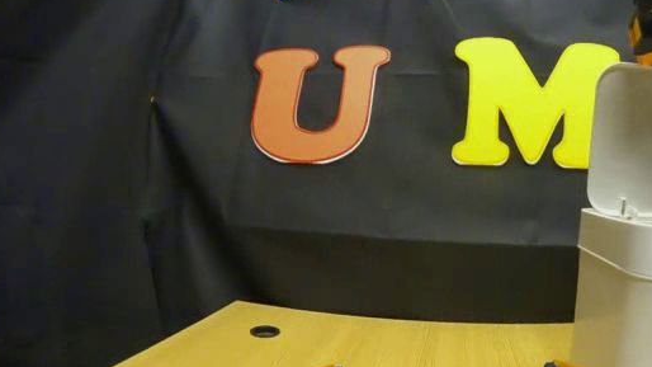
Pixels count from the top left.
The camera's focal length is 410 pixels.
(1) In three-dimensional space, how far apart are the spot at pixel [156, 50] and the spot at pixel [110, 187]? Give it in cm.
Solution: 36.8
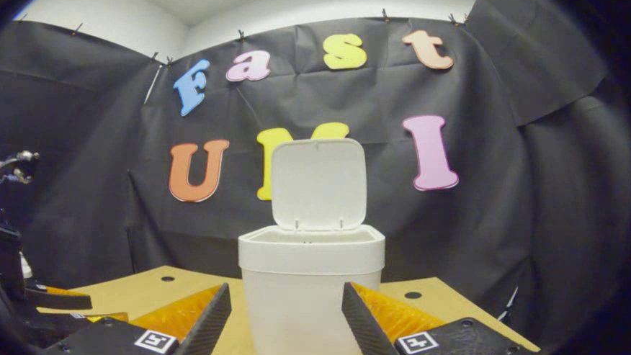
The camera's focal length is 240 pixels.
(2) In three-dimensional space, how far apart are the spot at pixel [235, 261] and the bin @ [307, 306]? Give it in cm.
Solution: 64.2
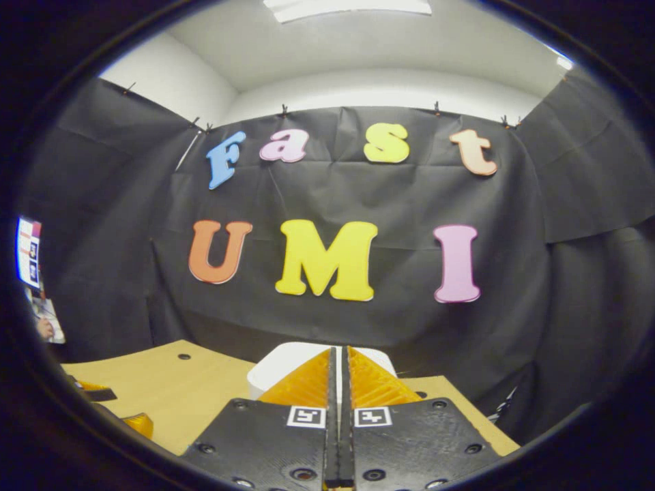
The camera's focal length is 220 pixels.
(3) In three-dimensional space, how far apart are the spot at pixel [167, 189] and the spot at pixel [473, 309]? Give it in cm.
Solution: 152.1
